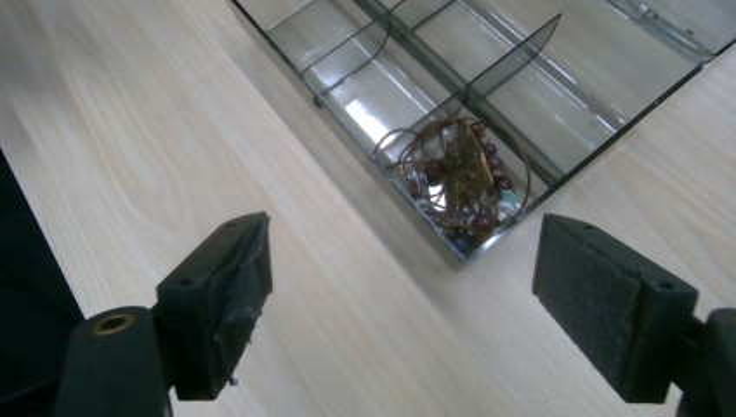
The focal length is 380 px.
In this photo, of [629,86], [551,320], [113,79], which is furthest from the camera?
[113,79]

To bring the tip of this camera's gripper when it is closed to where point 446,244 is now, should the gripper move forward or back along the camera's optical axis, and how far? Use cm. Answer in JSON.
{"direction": "forward", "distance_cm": 2.5}

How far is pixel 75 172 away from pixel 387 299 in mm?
192

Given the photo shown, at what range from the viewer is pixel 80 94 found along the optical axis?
23.2 centimetres

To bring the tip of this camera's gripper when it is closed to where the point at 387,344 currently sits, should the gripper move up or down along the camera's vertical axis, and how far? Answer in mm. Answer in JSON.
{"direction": "down", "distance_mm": 55}

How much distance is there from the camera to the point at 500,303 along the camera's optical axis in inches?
6.67

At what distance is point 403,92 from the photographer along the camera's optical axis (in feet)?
0.67

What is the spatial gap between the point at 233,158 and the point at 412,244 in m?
0.11

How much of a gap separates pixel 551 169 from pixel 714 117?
0.08 metres

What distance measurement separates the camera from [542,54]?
0.664 feet

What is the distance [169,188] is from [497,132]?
0.18 m

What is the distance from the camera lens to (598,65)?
19.7cm

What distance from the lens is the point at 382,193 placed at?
0.625 feet

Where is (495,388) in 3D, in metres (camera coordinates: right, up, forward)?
(0.055, -0.077, 0.160)

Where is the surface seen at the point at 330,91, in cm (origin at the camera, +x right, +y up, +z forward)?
(-2.0, 6.5, 21.0)

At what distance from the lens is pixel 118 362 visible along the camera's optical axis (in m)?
0.06

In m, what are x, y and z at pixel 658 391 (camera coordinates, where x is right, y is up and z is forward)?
(0.054, -0.034, 0.069)

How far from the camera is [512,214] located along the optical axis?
15.2cm

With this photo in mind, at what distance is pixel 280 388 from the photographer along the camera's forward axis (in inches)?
6.67

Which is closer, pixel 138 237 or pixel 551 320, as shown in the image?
pixel 551 320

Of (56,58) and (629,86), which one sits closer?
(629,86)

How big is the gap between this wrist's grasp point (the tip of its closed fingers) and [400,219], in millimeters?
74

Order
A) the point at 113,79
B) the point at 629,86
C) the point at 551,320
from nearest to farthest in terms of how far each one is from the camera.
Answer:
1. the point at 551,320
2. the point at 629,86
3. the point at 113,79

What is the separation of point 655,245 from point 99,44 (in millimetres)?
336

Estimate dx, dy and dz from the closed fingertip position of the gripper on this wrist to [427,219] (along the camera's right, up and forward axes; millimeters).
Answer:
(14, 2, 32)

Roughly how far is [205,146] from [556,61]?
0.20 m
